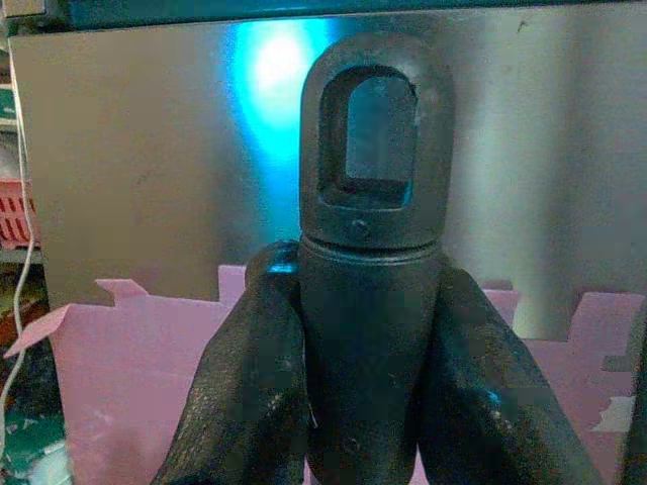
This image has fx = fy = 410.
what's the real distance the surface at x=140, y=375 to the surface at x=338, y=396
373 millimeters.
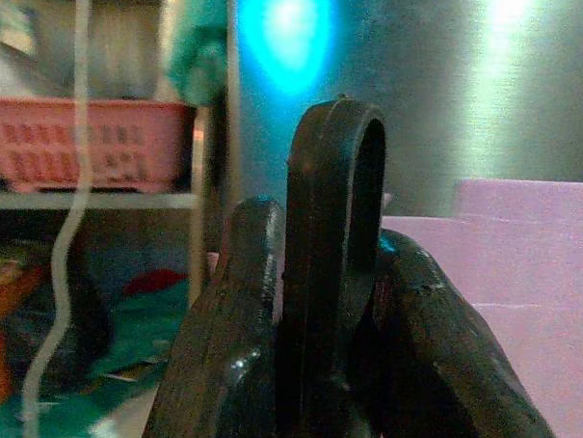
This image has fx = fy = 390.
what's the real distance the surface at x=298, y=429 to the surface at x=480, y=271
326 millimeters.
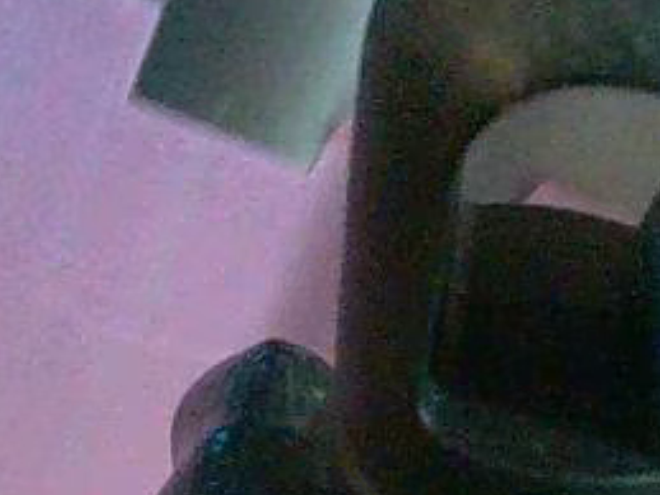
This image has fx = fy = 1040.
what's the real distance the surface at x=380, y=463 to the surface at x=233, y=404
26 millimeters.
